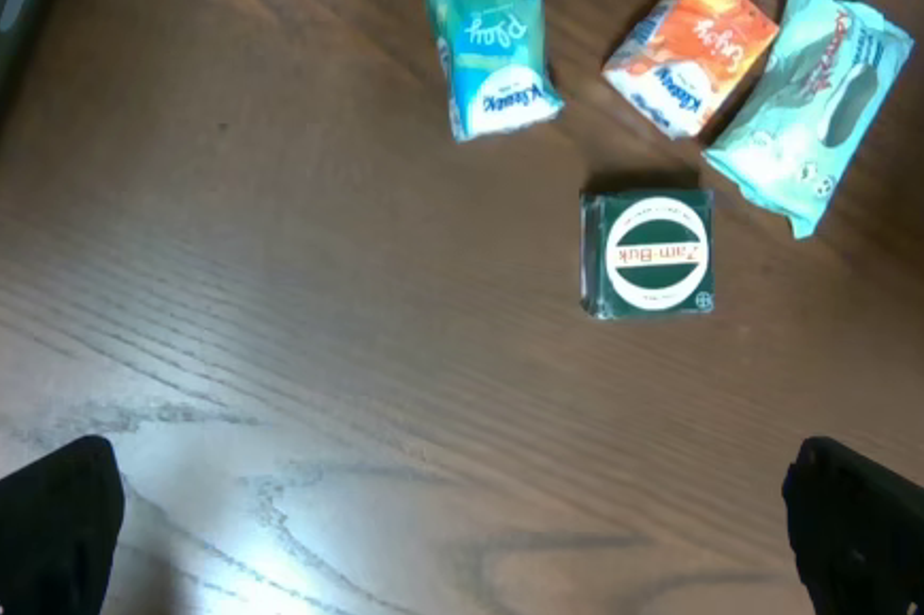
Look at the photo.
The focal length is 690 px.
Question: Current distance from fingertips to the dark-green box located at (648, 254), in cm?
Answer: 26.7 centimeters

